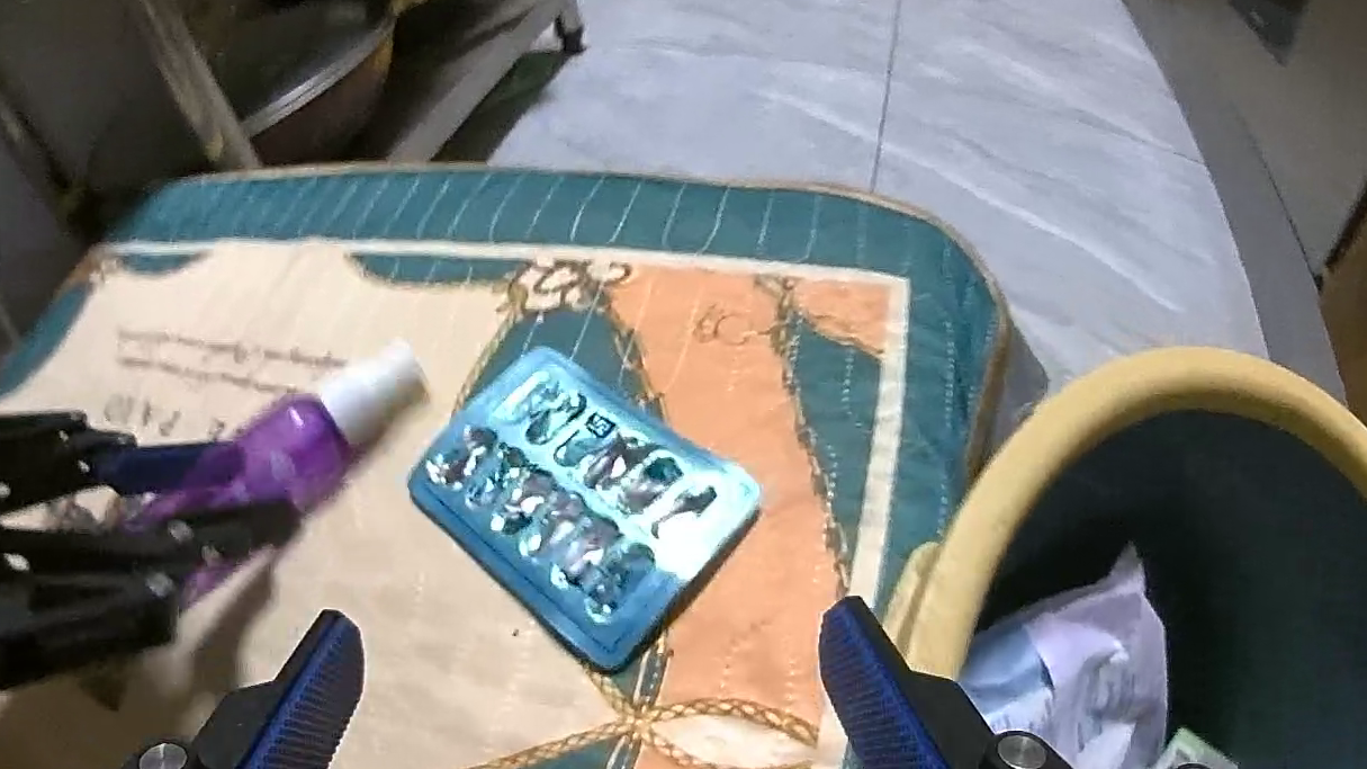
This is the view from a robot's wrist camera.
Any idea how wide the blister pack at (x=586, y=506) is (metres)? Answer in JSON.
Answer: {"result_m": 0.067}
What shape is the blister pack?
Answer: A rectangle with rounded corners.
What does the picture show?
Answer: Robot grippers over a patterned quilted surface with a blue blister pack and a purple bottle, next to a yellow-rimmed bin.
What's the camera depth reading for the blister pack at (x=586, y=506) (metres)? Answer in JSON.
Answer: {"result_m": 0.199}
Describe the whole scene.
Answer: A shiny blue blister pack lies on a quilted, patterned surface in teal, cream and orange, while a black gripper at the left holds a purple bottle with a white cap. At the right is a bin with a yellow rim and some crumpled wrappers inside. Behind them is a pale grey tiled floor, and two blue-and-black gripper fingers show at the bottom.
